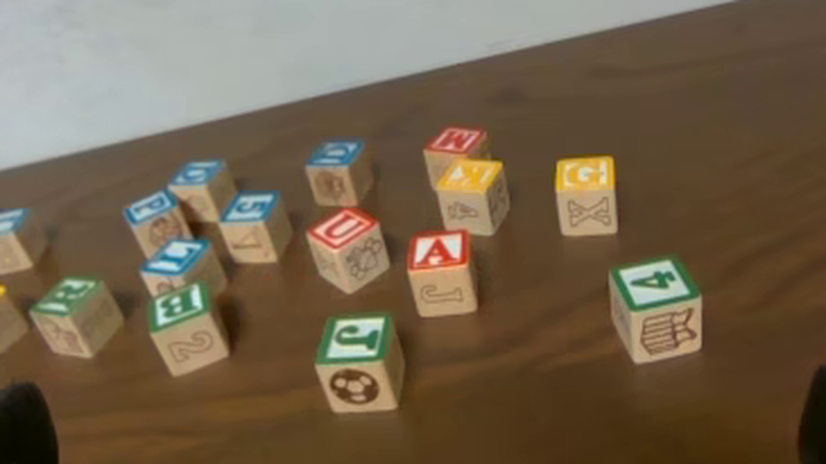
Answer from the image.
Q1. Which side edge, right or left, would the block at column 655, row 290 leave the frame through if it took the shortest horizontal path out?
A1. right

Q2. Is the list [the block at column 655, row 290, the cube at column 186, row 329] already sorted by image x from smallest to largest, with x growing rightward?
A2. no

